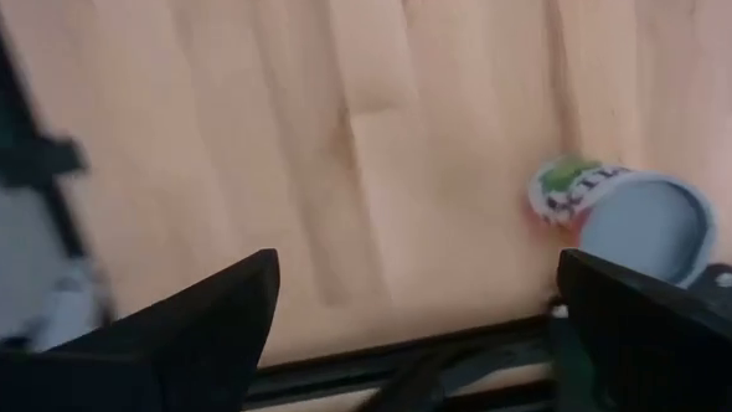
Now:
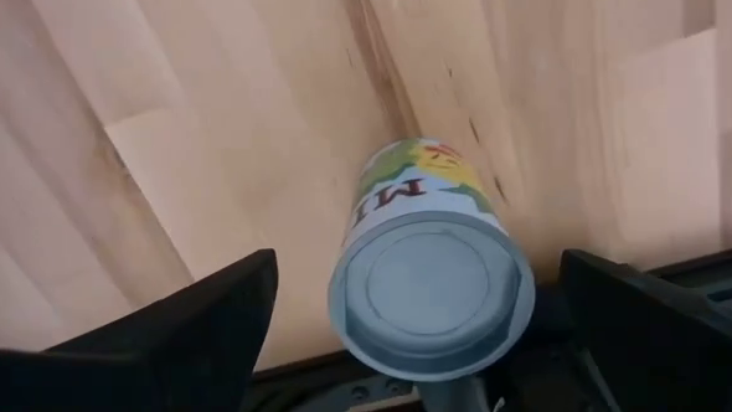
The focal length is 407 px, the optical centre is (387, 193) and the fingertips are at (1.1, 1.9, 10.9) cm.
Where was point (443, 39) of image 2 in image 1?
[609, 87]
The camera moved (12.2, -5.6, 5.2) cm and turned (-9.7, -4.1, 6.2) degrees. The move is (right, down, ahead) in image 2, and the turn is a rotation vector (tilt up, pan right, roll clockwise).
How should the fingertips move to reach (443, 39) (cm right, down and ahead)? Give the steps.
Same point in image 1: (609, 87)
Lens distortion: small
Without the rotation = (609, 87) rotated by (9.7, 4.1, -6.2) degrees = (647, -26)
Shift in x = 647 - 443 = 204 px
Pixels from centre = 647 - 387 = 260 px
Depth = (focal length * move right - pixels from centre * move ahead) / shift = (407 * 12.2 - 260 * 5.2) / 204 = (4965.4 - 1352) / 204 = 3613.4 / 204 = 17.7 cm
Right of the camera = (x - centre x) * depth / focal length = (443 - 387) * 17.7 / 407 = 2.4 cm
Down from the camera = (y - centre y) * depth / focal length = (39 - 193) * 17.7 / 407 = -6.7 cm
Offset = (right, down, depth) - fingertips = (2.4, -6.7, 17.7) - (1.1, 1.9, 10.9) = (1.3, -8.6, 6.8) cm
Between the fingers? no
